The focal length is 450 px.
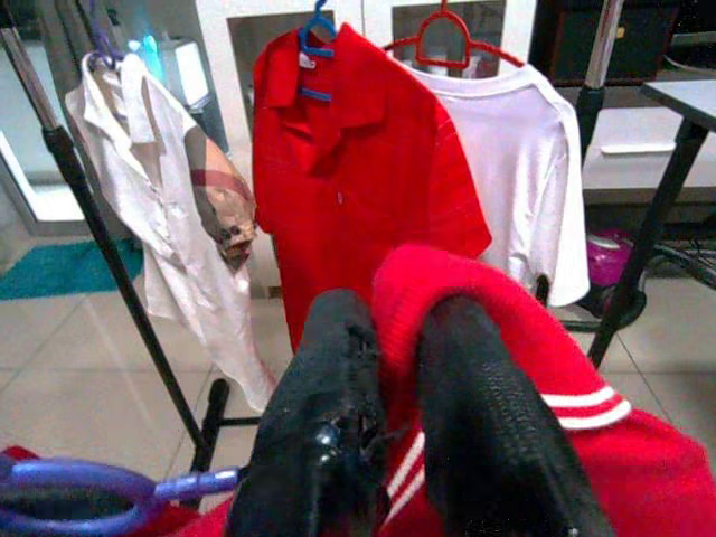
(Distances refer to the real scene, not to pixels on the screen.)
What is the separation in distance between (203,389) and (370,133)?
0.860 m

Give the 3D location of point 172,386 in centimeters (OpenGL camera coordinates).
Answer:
(-34.4, -22.5, -83.7)

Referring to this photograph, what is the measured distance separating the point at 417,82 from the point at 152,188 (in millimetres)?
378

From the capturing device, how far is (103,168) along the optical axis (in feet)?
2.161

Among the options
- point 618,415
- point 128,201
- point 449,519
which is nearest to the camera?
point 449,519

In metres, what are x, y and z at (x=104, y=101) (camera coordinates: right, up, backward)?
(-0.334, 0.218, -0.592)

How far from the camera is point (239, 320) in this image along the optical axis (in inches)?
24.53

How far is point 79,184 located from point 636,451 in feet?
2.330

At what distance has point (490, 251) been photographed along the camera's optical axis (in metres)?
0.584

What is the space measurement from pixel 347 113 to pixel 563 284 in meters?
0.326

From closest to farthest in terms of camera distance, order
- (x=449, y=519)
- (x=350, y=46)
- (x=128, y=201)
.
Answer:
(x=449, y=519), (x=350, y=46), (x=128, y=201)

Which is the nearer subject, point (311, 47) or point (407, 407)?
point (407, 407)

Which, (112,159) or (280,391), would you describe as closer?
(280,391)

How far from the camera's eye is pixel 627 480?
0.320ft

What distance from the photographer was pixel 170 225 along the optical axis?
0.601 meters

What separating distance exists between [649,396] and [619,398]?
3.606 feet

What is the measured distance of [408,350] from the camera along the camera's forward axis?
76 mm

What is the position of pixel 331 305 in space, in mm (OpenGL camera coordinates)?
(-4, -7, -78)

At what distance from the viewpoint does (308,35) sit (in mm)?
547

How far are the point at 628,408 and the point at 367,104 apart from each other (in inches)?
18.02

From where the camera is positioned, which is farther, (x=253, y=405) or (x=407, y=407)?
(x=253, y=405)

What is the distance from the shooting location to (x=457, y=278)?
81 mm

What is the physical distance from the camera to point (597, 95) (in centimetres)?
54.9
